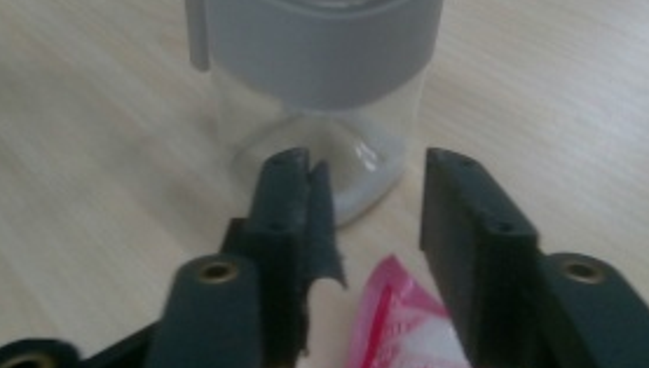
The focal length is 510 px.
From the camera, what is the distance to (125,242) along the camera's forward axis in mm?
210

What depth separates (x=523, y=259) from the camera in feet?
0.244

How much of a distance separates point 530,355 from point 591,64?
293 mm

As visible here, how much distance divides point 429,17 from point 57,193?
175mm

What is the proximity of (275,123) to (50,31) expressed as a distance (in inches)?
8.33

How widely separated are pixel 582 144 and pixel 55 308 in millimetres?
253

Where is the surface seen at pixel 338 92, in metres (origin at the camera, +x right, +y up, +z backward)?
(0.004, 0.029, -0.159)

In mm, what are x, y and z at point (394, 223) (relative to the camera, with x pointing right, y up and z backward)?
(30, -17, -223)

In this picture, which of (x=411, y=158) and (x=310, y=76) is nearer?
(x=310, y=76)

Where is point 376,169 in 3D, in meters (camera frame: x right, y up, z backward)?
(0.021, 0.006, -0.210)

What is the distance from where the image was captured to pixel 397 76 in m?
0.170

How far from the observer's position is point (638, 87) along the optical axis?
0.299 m

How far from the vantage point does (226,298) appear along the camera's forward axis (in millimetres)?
65

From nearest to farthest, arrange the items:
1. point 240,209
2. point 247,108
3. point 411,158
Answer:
point 247,108 < point 240,209 < point 411,158

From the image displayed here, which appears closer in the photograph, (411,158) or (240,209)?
(240,209)

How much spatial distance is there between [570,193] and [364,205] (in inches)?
3.98

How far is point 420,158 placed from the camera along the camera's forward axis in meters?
0.250

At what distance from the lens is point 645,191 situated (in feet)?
0.800

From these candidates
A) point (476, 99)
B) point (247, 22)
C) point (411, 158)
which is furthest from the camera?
point (476, 99)

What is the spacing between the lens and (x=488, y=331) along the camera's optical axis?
0.256 feet

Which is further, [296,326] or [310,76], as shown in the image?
[310,76]

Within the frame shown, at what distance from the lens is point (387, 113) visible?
18.9 centimetres

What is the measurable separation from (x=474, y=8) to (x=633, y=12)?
0.118 m
